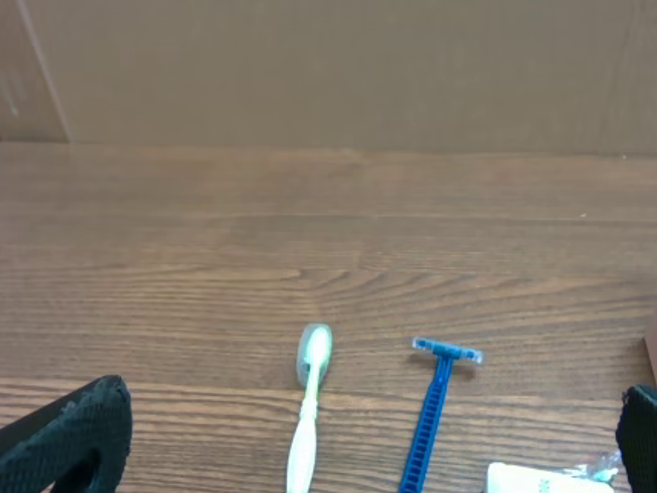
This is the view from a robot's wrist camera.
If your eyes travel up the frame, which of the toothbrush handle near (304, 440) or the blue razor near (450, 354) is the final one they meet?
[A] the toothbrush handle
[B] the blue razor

B

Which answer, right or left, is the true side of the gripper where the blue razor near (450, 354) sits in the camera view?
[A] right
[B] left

A

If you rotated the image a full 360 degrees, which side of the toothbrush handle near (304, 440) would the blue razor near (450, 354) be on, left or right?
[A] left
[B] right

B

